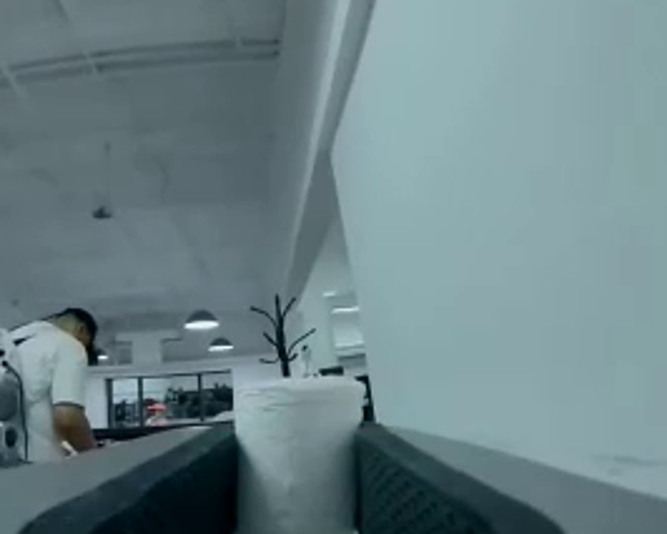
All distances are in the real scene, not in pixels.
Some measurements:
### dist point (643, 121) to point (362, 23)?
Approximately 92.0 centimeters.

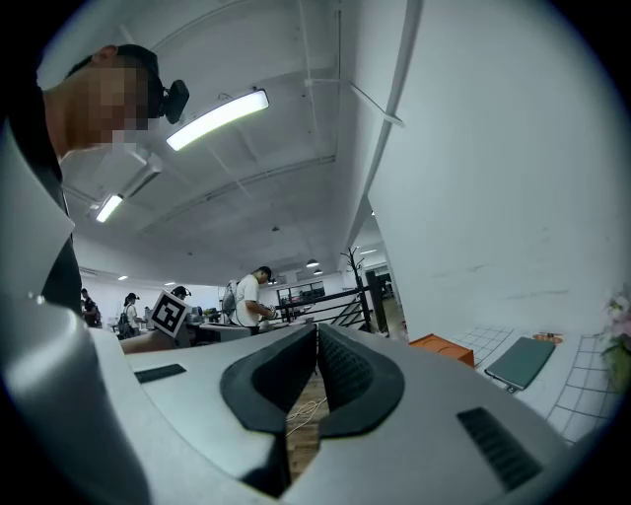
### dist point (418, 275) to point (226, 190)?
Approximately 346.1 centimeters.

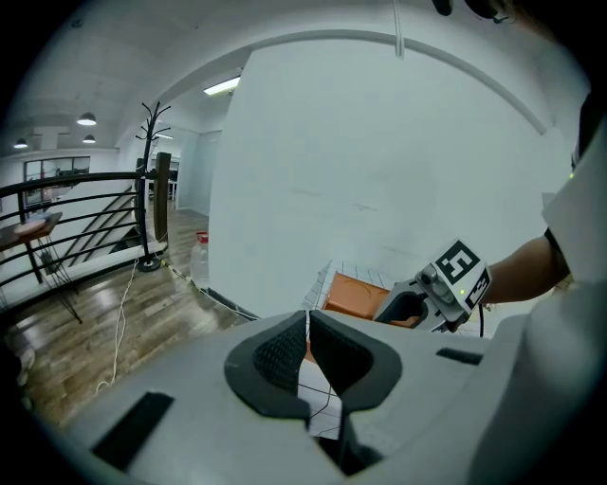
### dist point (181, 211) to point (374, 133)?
Approximately 504.3 centimeters.

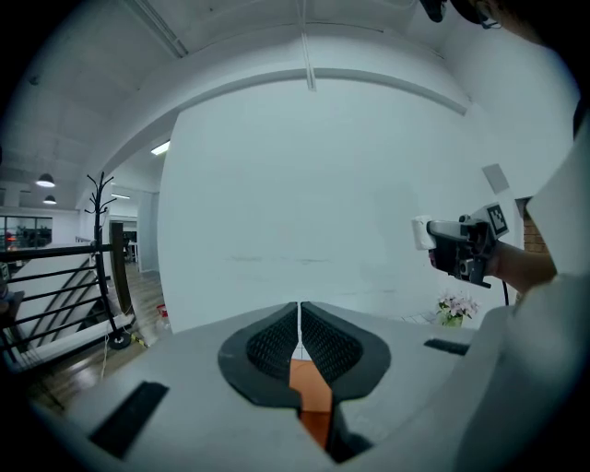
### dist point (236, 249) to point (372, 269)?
Approximately 64.6 centimeters.

